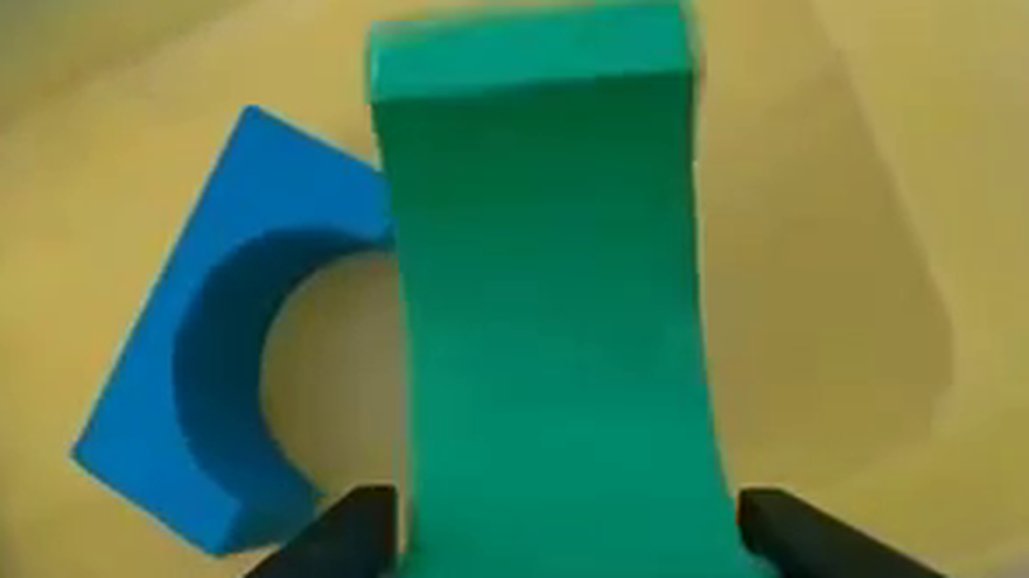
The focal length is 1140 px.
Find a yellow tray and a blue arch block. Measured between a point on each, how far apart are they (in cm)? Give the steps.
Yellow tray: pixel (953, 169), depth: about 17.0 cm
Blue arch block: pixel (197, 380), depth: about 16.9 cm
Difference across the image: about 11.8 cm
Depth difference = 17.0 - 16.9 = 0.1 cm
Distance = sqrt(difference across the image^2 + depth difference^2) = sqrt(11.8^2 + 0.1^2) = 11.8 cm
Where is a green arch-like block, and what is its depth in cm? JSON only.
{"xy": [554, 313], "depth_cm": 9.6}
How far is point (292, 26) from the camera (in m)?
0.201
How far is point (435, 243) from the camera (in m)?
0.097
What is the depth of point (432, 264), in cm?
9.7
